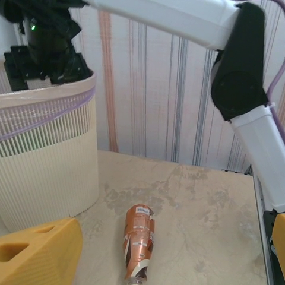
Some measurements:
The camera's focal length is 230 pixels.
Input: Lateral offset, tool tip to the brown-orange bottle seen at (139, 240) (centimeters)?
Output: left 6.4cm
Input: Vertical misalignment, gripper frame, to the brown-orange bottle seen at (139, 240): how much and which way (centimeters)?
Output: down 26.9cm
